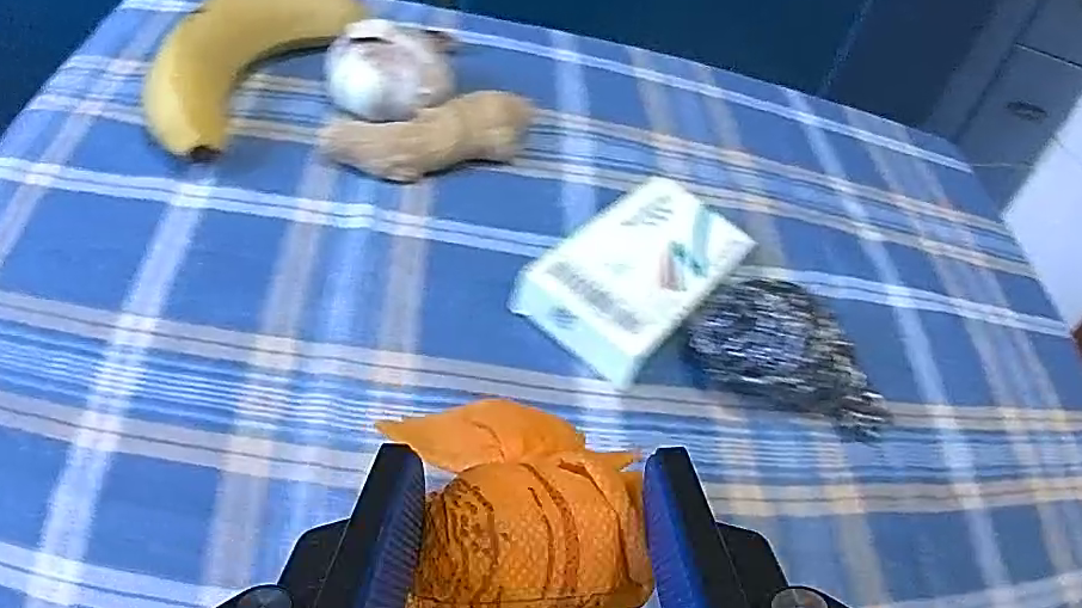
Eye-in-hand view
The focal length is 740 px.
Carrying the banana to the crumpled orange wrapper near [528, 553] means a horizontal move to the right in the frame.
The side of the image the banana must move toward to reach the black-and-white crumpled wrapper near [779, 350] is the right.
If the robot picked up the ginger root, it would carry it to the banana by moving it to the left in the frame.
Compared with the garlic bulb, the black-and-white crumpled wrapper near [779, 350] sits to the right in the photo.
